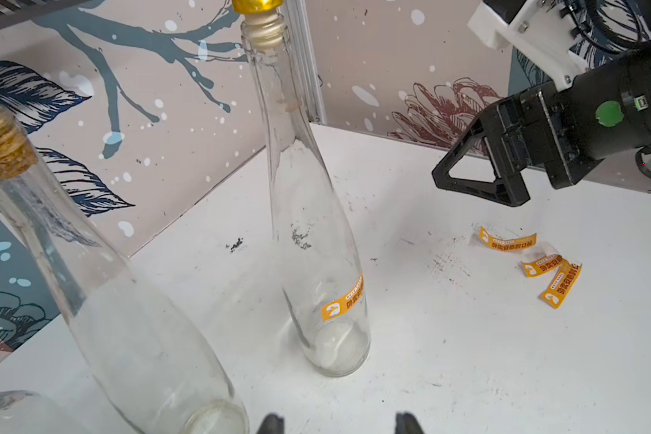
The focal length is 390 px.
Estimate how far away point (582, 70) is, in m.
0.29
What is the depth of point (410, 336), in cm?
43.0
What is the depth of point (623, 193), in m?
0.54
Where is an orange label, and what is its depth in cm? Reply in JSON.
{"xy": [345, 302], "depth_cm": 33.9}
